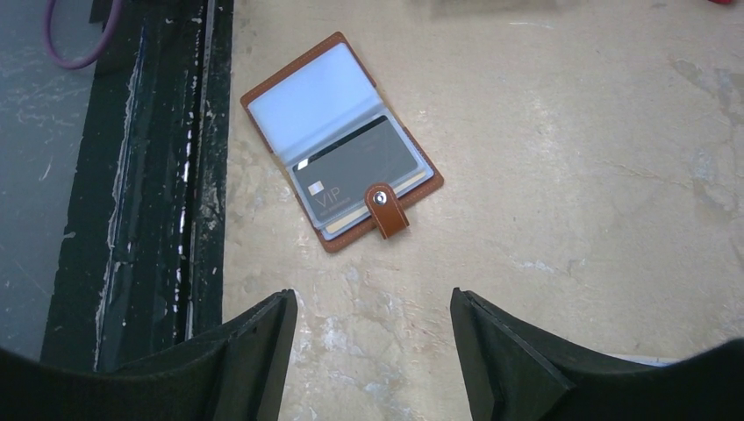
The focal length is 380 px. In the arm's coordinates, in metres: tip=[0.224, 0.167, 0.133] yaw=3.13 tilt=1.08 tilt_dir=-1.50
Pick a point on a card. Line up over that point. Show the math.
Card: pixel (355, 171)
Where the gripper would land: (404, 298)
Offset right in the image ≈ -0.035 m
Offset up in the image ≈ 0.095 m
Image right, in the arm's axes = (cos(yaw), sin(yaw)) = (cos(3.13), sin(3.13)) = (-1.000, 0.012)
Image up, in the arm's axes = (-sin(yaw), cos(yaw)) = (-0.012, -1.000)
Move = offset right * image right + offset up * image up = -0.035 * (-1.000, 0.012) + 0.095 * (-0.012, -1.000) = (0.034, -0.095) m
New position = tip + move = (0.224, 0.167) + (0.034, -0.095) = (0.258, 0.072) m
Length of the move = sqrt(0.034^2 + (-0.095)^2) = 0.101 m
Lined up before moving (within 0.02 m)? 0.101 >= 0.02, so no
